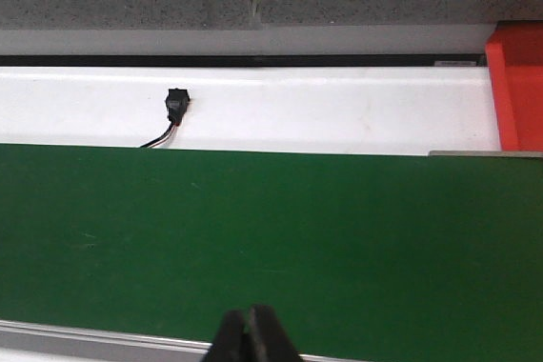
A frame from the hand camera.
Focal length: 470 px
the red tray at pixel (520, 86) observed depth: 17.2 inches
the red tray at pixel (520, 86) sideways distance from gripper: 9.8 inches to the right
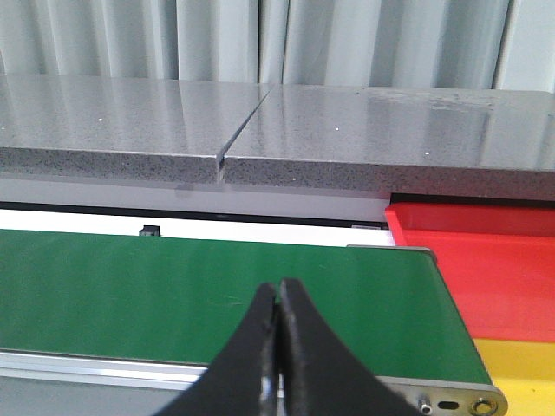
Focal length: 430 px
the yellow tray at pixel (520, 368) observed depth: 13.2 inches
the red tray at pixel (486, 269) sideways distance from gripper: 9.2 inches to the right
